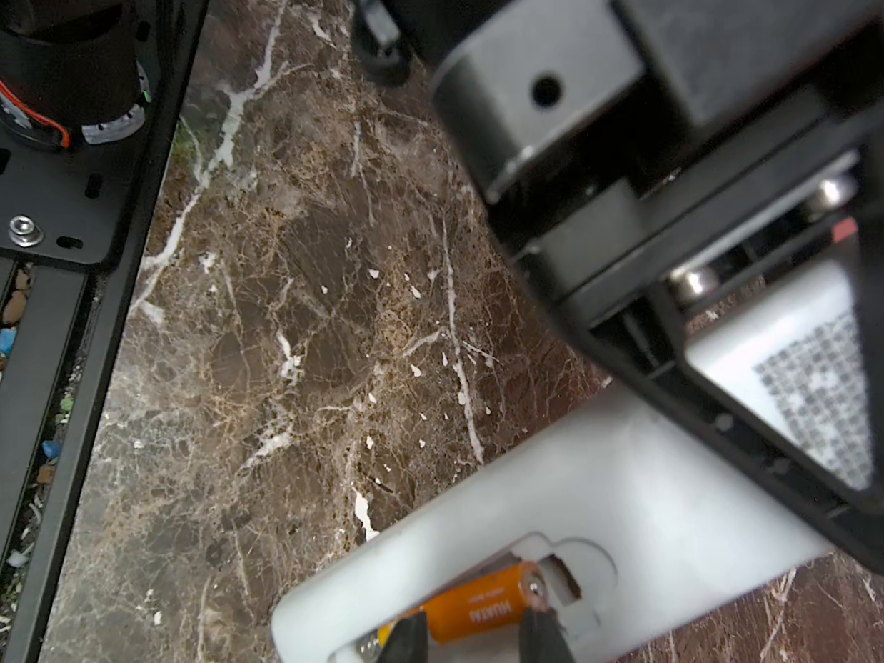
- After a vertical flip of this frame, where would the black rail at (x=13, y=444) appear: left or right?
= left
- Splitting the picture with one vertical line so the black rail at (x=13, y=444) and the white remote control at (x=608, y=487) land on different sides, which side gets the black rail at (x=13, y=444): right or left?
= left
